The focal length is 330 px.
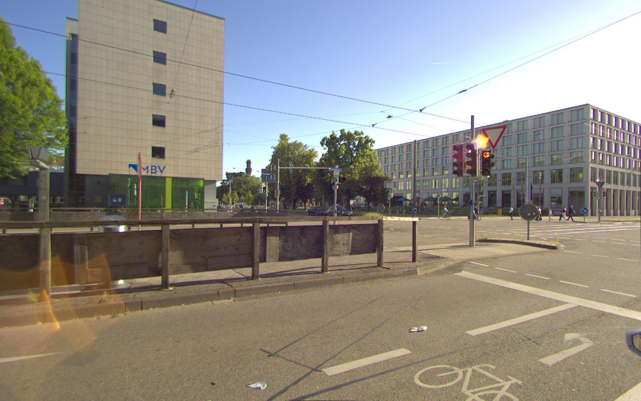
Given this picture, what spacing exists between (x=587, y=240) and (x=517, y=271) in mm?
8940

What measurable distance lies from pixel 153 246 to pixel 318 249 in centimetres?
289

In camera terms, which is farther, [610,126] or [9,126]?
[610,126]

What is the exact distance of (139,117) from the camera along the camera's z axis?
114ft

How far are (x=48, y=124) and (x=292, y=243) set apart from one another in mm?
33113

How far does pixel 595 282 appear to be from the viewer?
649cm

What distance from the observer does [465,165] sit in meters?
11.8

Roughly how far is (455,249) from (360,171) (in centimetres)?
4868

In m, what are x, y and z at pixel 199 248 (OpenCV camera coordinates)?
(-1.99, 0.70, 5.32)

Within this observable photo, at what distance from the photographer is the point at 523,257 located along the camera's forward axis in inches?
362

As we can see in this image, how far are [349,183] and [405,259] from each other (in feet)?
179

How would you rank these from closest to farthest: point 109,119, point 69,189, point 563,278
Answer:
point 563,278
point 109,119
point 69,189

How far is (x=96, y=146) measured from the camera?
108 feet

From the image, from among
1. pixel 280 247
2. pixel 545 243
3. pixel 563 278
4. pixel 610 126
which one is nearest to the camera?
pixel 280 247

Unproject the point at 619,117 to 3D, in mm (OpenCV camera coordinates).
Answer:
(71652, -19898, 79369)

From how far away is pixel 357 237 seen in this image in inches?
276

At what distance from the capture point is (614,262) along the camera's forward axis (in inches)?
340

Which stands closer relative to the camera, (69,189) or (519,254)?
(519,254)

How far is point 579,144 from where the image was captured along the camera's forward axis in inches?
2786

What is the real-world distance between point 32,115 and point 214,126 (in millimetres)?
16411

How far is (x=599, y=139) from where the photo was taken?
7360cm

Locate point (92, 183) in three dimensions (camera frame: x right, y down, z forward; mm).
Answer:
(-23172, -1862, 33039)

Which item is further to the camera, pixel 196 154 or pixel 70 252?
pixel 196 154
